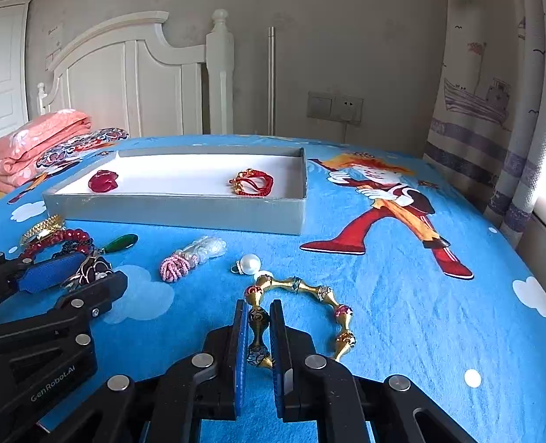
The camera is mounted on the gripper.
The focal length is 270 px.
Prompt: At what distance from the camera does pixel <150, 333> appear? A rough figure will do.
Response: 0.13 m

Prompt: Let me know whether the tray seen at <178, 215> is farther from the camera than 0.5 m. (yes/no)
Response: no

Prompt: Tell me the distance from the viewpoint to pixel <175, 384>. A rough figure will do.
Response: 0.06 m

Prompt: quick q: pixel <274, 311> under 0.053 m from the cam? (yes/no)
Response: no

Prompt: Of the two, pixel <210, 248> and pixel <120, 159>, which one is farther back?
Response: pixel <120, 159>

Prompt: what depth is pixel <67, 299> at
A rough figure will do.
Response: 0.10 m

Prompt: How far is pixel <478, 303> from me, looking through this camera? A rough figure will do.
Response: 0.15 m

